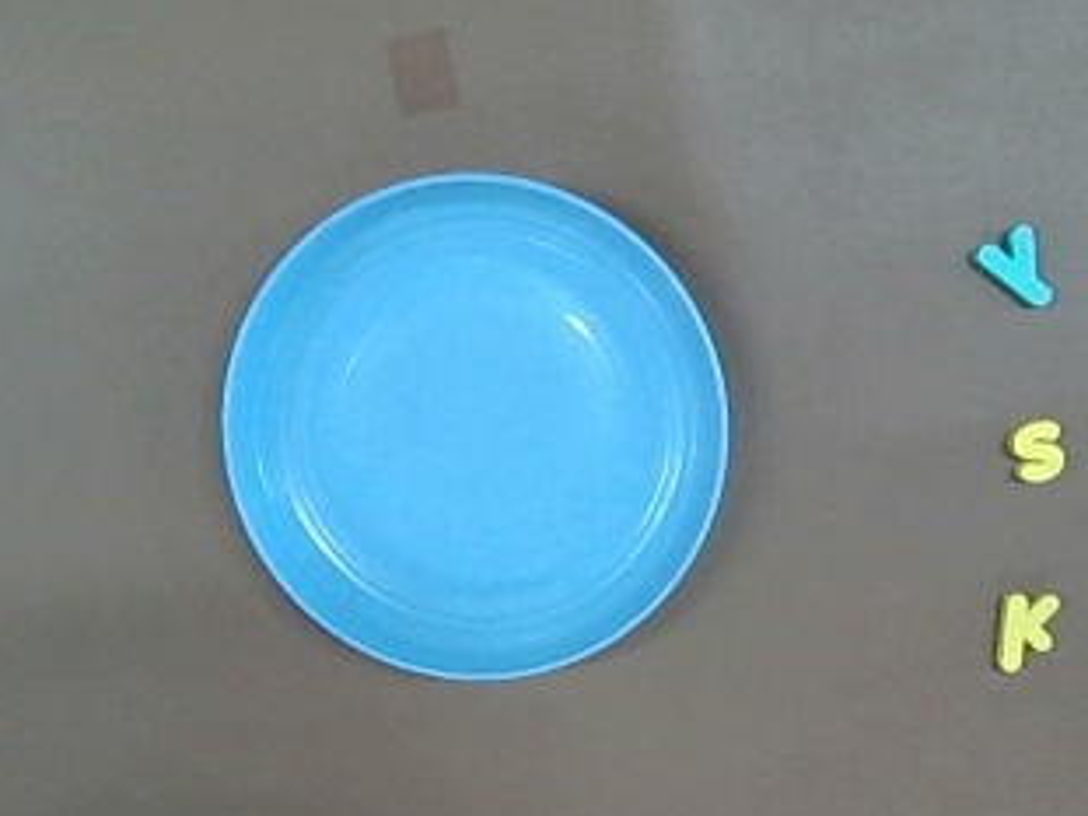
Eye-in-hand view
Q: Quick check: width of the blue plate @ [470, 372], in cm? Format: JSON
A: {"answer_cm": 19.6}
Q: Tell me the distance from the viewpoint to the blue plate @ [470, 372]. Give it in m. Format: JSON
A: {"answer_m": 0.543}
